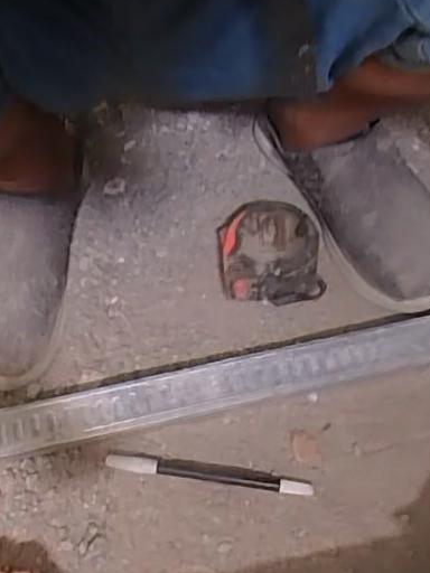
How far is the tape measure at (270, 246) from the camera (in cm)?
53.8
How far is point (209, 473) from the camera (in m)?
0.462
